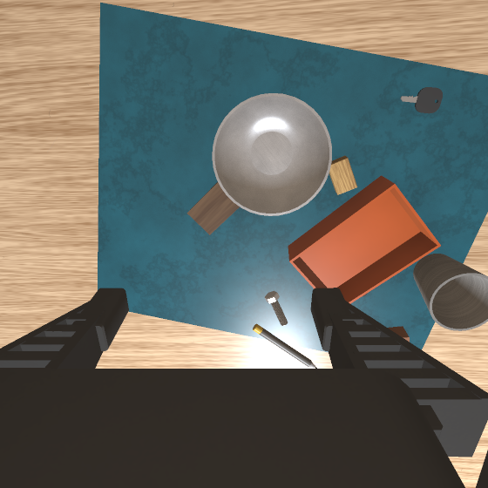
How much should the claw move across and up or down to aim at pixel (472, 26)?
Jog 25.7 centimeters to the right and 13.8 centimeters up.
How much should the claw move across and up or down to aim at pixel (172, 67)?
Jog 8.0 centimeters to the left and 10.0 centimeters up.
How much should the claw move across and up or down to aim at the key at (426, 99)?
Jog 22.1 centimeters to the right and 6.4 centimeters up.
